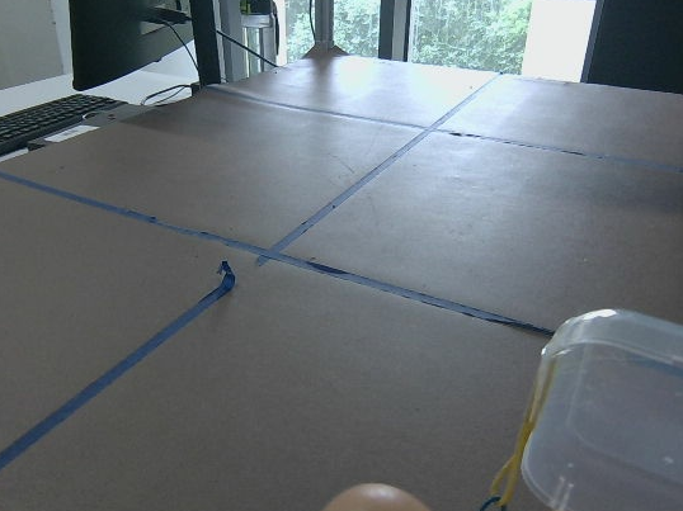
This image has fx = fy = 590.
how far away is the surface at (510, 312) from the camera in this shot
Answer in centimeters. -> 44.4 cm.
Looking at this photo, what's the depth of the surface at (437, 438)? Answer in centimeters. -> 33.6 cm.
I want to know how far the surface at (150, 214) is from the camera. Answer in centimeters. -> 58.0 cm.
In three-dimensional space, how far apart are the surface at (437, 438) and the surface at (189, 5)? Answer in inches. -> 36.3 in.
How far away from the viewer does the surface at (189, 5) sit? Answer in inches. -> 40.0 in.
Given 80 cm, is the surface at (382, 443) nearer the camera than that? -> Yep.
